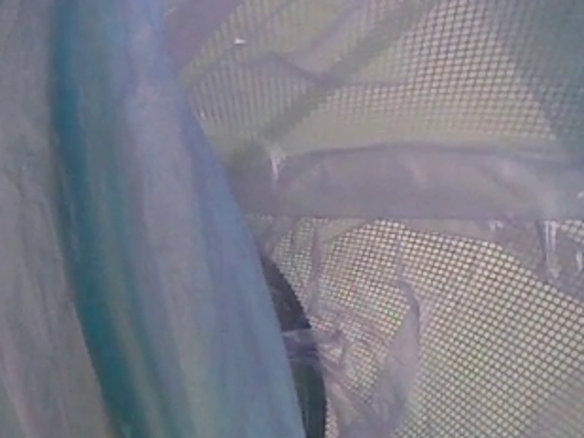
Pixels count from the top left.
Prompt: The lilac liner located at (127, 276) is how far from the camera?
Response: 8.2 centimetres

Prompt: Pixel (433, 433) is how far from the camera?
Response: 34.4 centimetres

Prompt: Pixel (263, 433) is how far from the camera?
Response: 8.4 centimetres

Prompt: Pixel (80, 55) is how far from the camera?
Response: 8.6 centimetres

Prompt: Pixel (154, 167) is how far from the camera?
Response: 8.3 centimetres

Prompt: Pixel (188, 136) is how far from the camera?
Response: 8.5 centimetres

